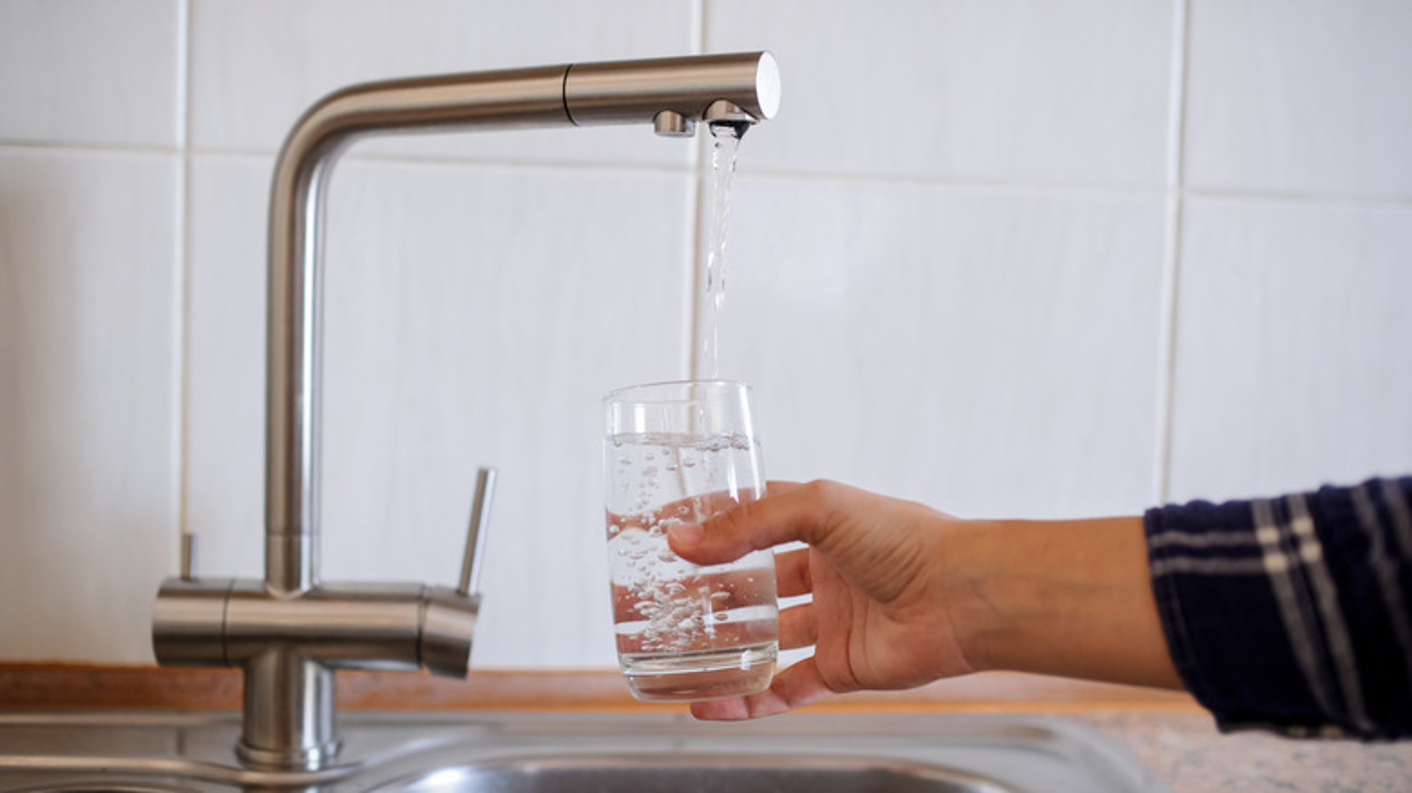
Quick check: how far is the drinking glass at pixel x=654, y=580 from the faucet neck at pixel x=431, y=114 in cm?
24.9 centimeters
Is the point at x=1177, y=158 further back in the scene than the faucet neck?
yes
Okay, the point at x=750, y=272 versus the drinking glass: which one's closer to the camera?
the drinking glass
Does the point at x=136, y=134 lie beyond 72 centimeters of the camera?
yes
